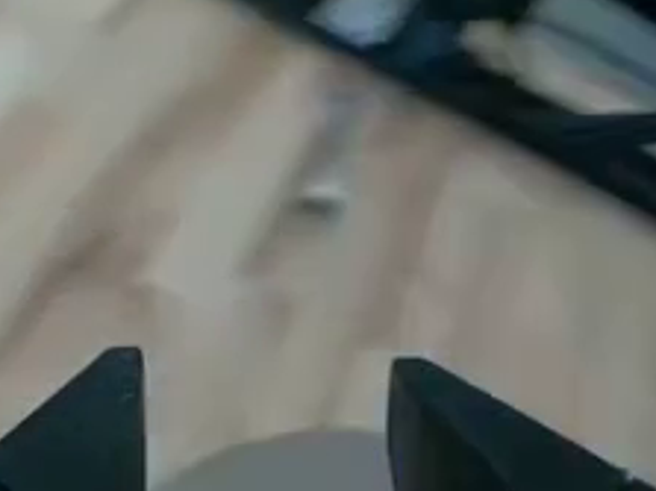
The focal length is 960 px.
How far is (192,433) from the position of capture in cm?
46.3

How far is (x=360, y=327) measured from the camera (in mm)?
554

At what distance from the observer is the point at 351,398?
0.519 metres

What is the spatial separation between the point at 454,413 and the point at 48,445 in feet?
0.122

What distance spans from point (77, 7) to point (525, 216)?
34.4cm

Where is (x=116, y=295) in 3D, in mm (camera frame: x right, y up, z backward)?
(-114, -27, -498)

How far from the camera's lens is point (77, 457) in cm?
7.6

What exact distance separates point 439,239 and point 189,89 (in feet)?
0.632

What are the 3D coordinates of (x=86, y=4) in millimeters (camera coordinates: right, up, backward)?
(-171, 170, -651)

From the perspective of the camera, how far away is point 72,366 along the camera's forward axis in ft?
1.505

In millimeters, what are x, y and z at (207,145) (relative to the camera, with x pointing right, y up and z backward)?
(-79, 64, -605)

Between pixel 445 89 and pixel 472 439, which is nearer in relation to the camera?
pixel 472 439

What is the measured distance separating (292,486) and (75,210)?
195 millimetres

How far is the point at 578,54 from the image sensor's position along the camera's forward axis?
0.826 m

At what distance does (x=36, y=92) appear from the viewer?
57.4 cm

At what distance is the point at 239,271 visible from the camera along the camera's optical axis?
1.791 feet

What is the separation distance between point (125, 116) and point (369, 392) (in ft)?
0.753

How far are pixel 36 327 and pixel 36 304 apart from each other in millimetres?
15

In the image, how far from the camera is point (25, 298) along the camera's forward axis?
472 millimetres
